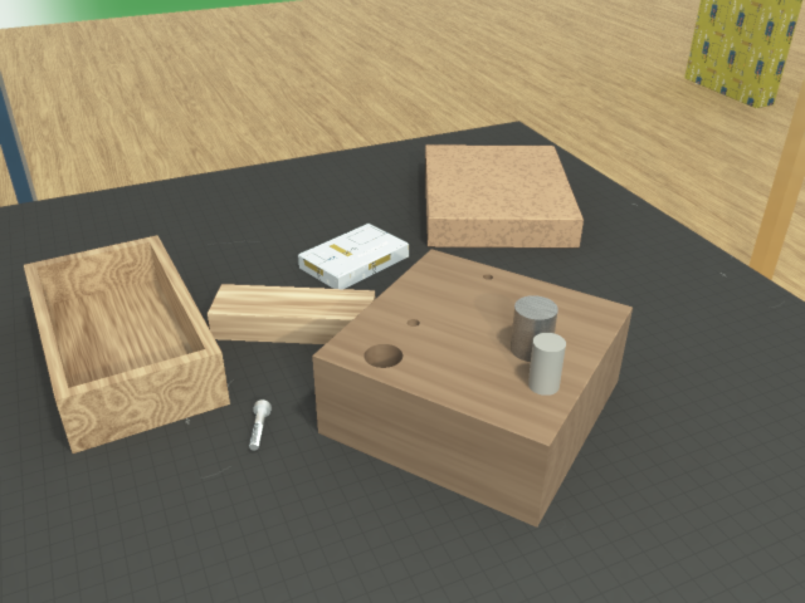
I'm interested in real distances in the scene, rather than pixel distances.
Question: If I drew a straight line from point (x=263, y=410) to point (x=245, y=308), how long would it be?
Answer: 3.3 inches.

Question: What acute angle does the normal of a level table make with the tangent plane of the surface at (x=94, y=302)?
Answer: 89 deg.

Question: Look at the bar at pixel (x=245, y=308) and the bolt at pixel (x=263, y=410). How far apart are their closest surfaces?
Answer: 2.6 inches.

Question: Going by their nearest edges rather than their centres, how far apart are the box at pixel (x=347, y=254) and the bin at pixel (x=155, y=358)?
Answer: 3.5 inches.

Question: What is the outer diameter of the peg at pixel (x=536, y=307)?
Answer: 0.8 inches.

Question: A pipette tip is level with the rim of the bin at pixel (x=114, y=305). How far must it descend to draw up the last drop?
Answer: 1.2 inches.

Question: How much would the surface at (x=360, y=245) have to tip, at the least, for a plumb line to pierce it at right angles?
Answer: 0 deg.

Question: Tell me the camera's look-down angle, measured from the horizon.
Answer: 34 deg.

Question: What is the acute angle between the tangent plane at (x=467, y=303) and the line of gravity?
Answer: 90 deg.

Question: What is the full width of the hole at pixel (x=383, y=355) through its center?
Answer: 0.8 inches.

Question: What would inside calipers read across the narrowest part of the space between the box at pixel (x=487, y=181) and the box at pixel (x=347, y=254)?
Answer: 0.9 inches.

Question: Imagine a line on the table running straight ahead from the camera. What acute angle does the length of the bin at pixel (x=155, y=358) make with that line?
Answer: 28 deg.

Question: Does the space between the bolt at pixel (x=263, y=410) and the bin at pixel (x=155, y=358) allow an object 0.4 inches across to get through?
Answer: Yes.

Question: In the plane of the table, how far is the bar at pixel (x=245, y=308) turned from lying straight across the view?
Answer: 4 deg.

